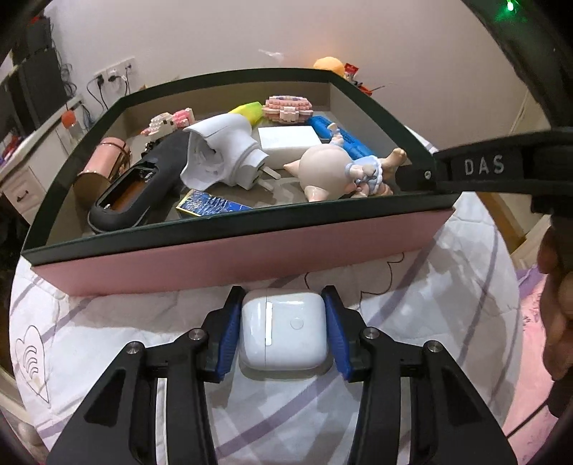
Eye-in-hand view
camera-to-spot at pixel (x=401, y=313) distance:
11 centimeters
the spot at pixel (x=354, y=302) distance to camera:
12 centimeters
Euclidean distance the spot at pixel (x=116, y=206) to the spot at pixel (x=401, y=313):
19 centimeters
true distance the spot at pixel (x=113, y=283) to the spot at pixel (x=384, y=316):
16 centimeters
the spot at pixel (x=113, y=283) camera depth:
10 centimeters
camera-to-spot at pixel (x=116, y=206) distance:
11 centimeters
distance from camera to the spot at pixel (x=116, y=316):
10 centimeters
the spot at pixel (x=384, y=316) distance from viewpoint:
11 centimeters
